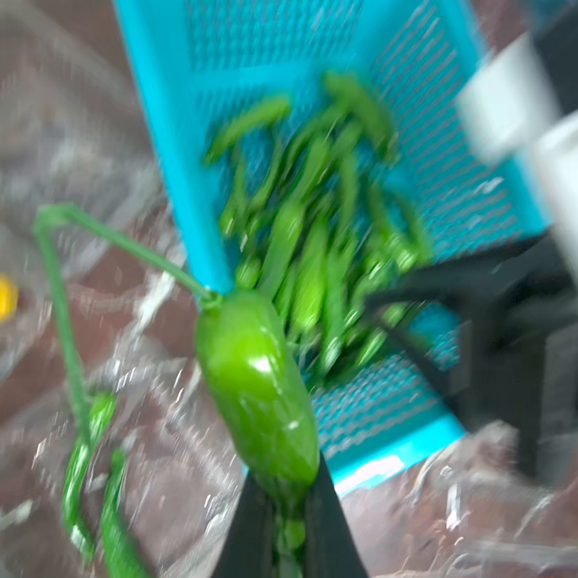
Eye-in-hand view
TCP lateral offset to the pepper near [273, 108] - left: 1.3 cm
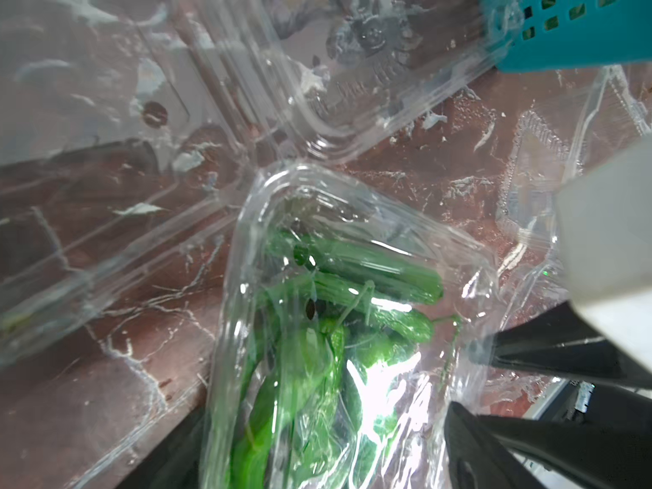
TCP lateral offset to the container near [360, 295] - right: 1.8 cm
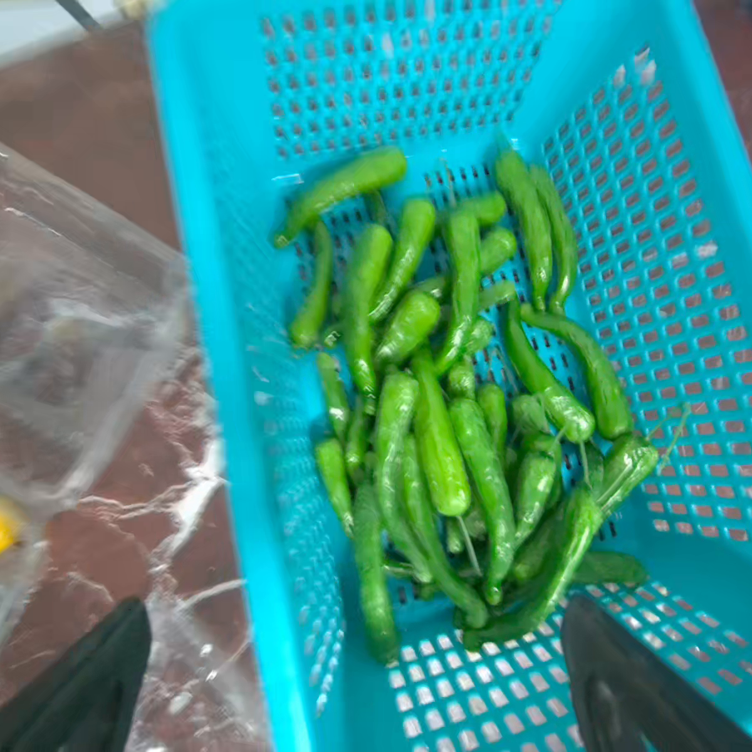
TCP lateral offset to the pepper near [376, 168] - right: 1.6 cm
